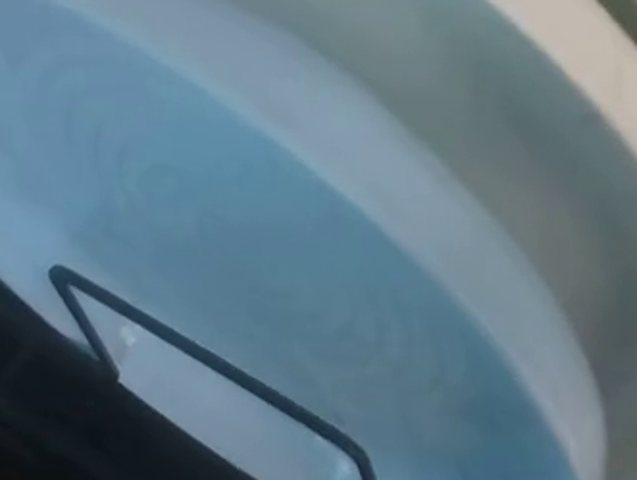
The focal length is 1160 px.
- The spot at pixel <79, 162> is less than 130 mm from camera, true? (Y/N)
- N
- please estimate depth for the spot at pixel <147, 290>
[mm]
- Somewhere near 284 mm.
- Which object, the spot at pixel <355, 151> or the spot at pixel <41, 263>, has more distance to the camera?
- The spot at pixel <41, 263> is further away.
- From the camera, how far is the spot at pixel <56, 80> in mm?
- Depth: 232 mm.
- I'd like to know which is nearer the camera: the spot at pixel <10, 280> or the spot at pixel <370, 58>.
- Looks like the spot at pixel <370, 58>.
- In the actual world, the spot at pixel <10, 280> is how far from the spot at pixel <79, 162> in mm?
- Just about 66 mm.
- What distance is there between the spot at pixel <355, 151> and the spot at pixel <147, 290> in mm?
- That's roughly 132 mm.
